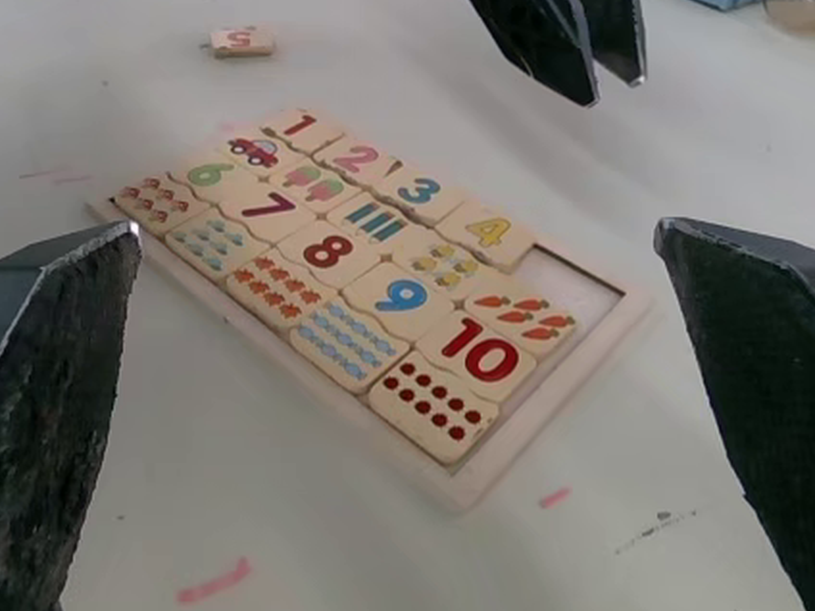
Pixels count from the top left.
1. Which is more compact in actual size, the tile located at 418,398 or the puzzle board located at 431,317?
The tile.
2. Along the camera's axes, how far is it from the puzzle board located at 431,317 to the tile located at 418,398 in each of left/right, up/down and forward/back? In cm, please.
Left by 0.8cm, down by 2.2cm and back by 2.9cm.
